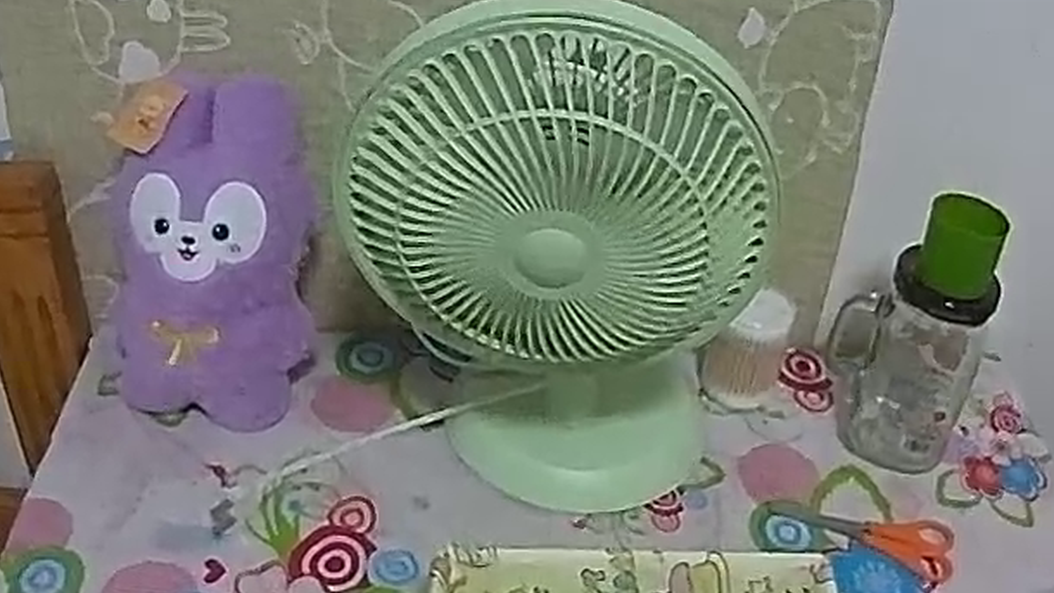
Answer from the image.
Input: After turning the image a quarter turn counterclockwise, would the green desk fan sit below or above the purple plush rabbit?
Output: above
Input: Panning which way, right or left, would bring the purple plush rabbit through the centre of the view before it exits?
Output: left
